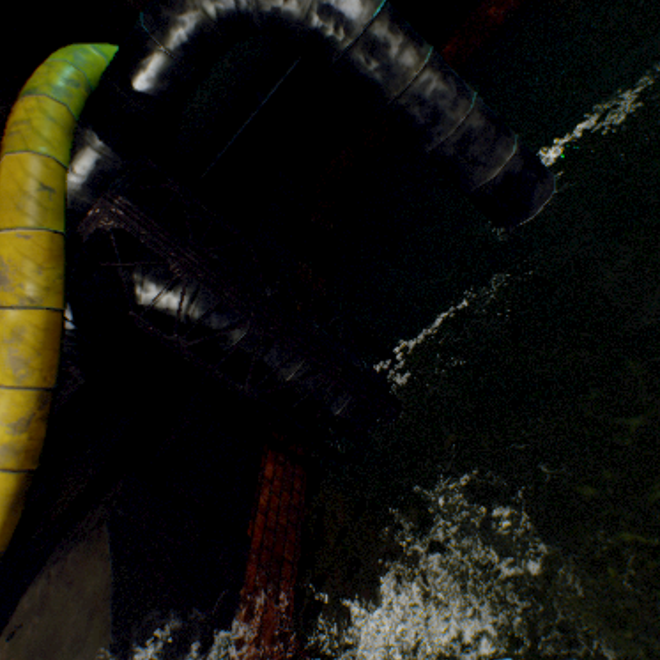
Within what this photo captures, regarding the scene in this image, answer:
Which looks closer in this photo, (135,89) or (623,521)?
(135,89)

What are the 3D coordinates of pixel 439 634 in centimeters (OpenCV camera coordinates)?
(91, 251, 501)

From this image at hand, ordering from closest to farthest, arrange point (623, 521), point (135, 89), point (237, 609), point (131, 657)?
point (131, 657)
point (237, 609)
point (135, 89)
point (623, 521)

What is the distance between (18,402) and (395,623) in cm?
329

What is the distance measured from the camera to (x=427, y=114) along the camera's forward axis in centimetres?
416

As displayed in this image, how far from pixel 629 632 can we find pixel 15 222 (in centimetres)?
646

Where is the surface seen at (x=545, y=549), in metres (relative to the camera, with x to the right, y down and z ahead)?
(1.97, 1.98, 5.45)

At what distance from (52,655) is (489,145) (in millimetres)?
4443

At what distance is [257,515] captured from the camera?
14.3 feet

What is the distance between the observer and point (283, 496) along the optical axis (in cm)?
467

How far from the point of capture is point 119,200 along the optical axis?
3558 mm

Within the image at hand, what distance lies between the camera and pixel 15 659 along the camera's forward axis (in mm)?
3733

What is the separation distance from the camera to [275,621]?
12.8 ft

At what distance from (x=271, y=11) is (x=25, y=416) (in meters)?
3.15

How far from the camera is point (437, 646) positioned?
4.91 meters

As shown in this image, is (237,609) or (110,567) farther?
(237,609)

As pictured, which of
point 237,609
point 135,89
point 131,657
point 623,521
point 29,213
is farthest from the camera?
point 623,521

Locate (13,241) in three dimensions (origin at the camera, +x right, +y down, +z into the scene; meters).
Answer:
(-1.96, -0.56, 3.42)

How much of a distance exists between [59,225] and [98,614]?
230cm

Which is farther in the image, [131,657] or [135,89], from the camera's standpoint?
[135,89]

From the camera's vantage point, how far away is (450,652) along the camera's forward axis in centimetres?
291

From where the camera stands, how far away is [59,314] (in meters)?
3.59

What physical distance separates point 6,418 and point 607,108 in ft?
31.9
